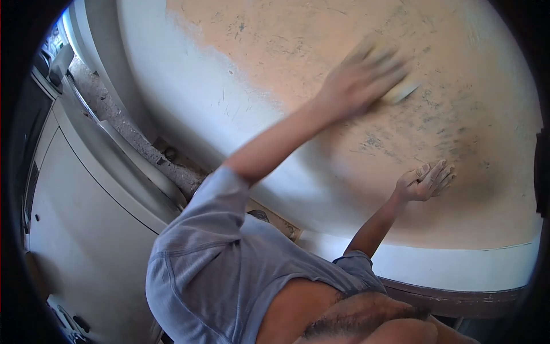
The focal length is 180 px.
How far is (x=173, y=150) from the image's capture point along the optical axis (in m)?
1.573

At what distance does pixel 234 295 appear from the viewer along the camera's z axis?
14.4 centimetres

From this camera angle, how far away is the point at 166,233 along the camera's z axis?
162 millimetres

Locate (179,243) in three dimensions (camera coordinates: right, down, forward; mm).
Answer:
(-110, 77, 157)

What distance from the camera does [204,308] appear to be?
12.0cm

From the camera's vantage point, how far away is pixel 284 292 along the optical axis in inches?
6.50

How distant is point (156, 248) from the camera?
0.469 feet

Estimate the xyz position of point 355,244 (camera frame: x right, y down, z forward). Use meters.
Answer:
(0.212, 0.204, 0.438)

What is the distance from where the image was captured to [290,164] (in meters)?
0.587

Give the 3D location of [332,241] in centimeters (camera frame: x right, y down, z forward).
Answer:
(40.8, 54.1, 127.1)

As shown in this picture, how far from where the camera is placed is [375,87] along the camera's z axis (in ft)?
0.611

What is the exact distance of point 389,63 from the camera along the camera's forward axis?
16.2cm
